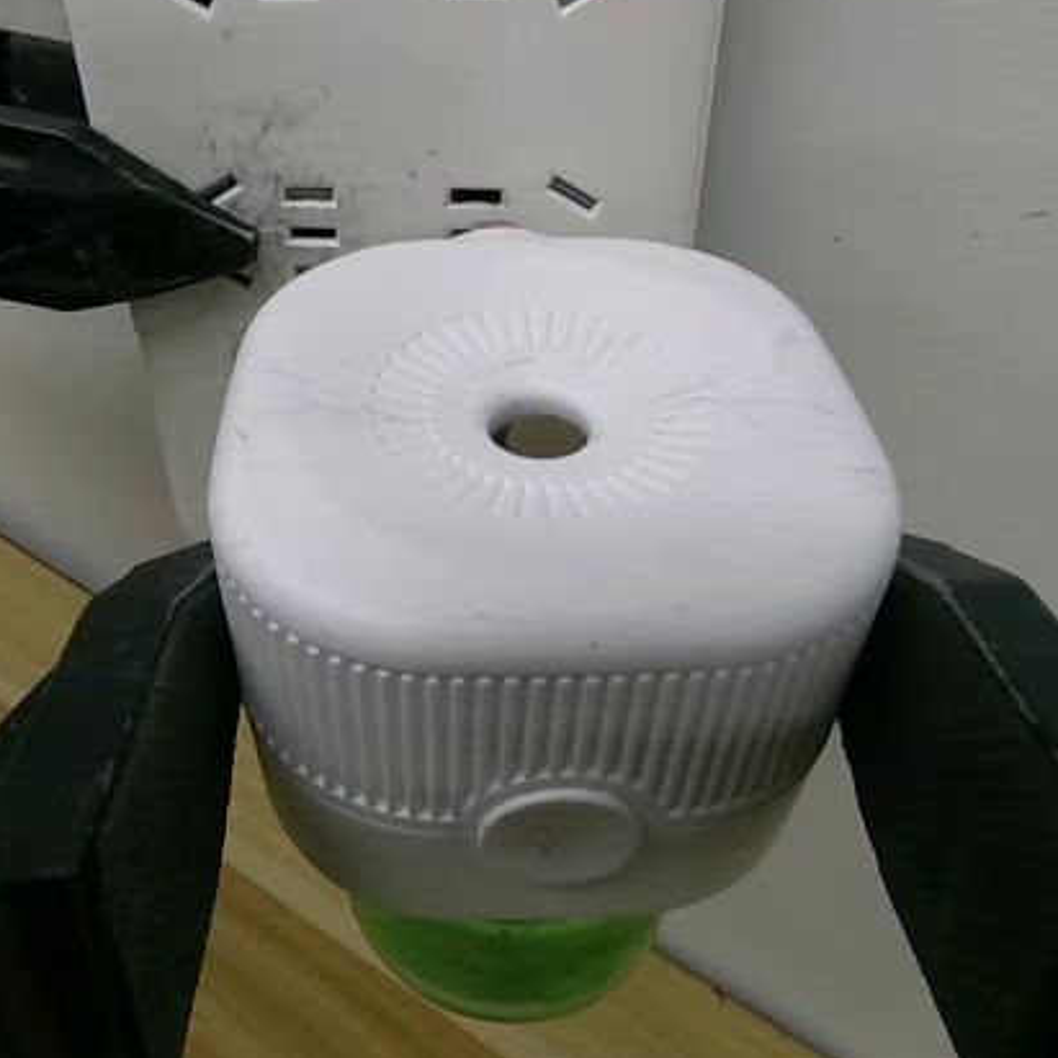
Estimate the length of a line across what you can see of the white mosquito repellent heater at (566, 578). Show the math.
True size ≈ 8.0 cm
Edge pixels: (492, 232), (647, 949)
Size in the image = sqrt((647 - 492)^2 + (949 - 232)^2) = 734 px
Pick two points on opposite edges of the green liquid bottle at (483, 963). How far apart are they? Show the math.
True size ≈ 2.8 cm
Edge pixels: (381, 958), (631, 972)
Size in the image = sqrt((631 - 381)^2 + (972 - 958)^2) = 250 px
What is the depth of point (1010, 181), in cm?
15.3
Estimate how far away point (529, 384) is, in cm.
9.3
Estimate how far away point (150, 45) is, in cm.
13.6
